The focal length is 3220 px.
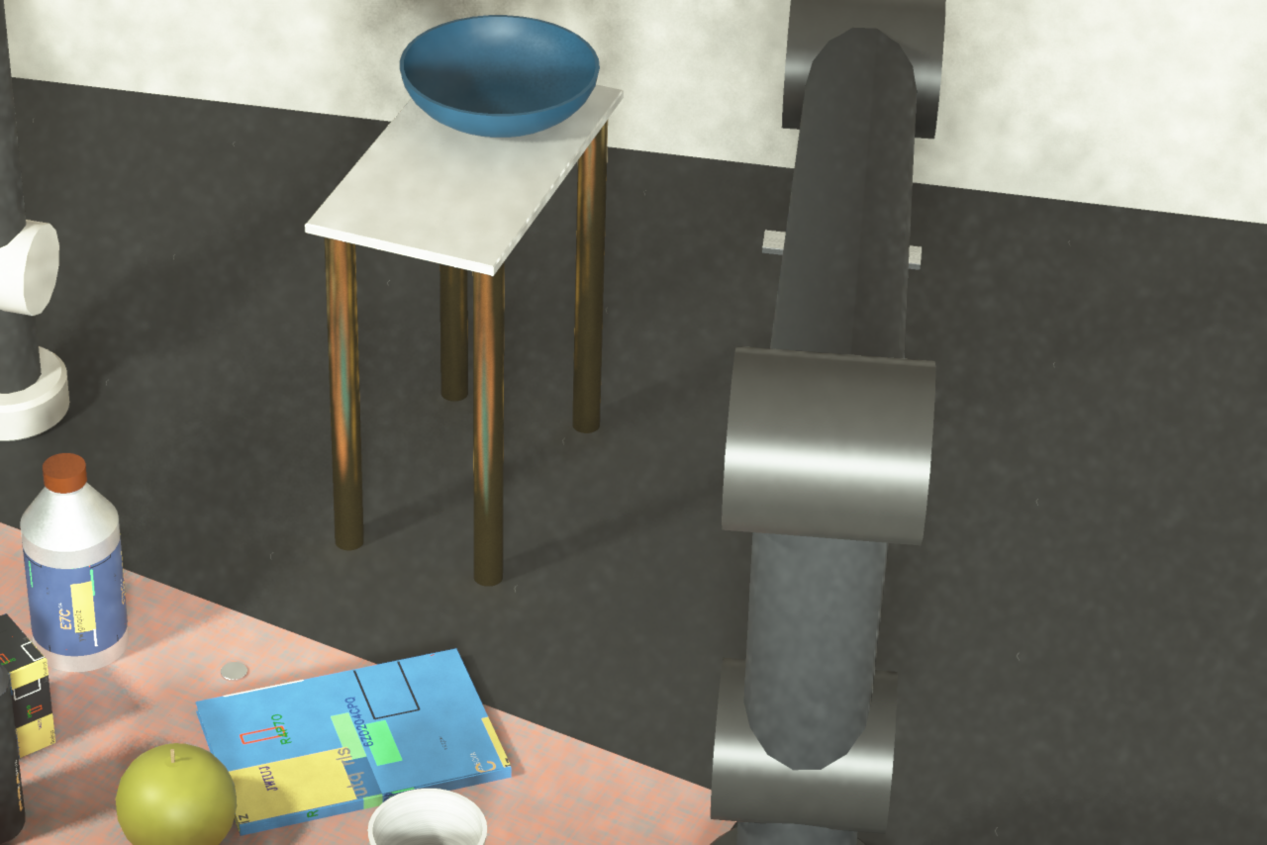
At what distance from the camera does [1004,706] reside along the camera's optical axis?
2.328 metres

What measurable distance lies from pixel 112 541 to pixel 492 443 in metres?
0.282

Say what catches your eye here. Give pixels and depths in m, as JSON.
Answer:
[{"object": "coin", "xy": [234, 671], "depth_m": 2.331}, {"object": "bowl", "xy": [499, 74], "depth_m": 2.427}]

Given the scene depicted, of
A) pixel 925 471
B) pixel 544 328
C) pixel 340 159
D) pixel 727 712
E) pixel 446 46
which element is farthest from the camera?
pixel 340 159

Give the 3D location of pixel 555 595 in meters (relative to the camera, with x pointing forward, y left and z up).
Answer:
(2.415, 0.058, -0.130)

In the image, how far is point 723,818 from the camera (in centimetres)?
204.7

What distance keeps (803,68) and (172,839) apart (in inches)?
27.55

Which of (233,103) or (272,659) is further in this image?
(233,103)

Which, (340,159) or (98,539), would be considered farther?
(340,159)

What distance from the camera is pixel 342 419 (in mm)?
2377

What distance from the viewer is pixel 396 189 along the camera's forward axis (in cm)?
230.4

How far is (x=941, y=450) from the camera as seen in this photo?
2574 mm

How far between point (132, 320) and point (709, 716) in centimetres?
67.5

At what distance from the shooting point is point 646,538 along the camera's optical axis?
247.3 centimetres

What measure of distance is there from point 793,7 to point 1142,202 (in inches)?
26.05

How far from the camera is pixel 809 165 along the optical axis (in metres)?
2.097

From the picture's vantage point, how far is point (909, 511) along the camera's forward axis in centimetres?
175.8

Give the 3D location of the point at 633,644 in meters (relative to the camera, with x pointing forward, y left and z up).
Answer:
(2.372, 0.000, -0.164)
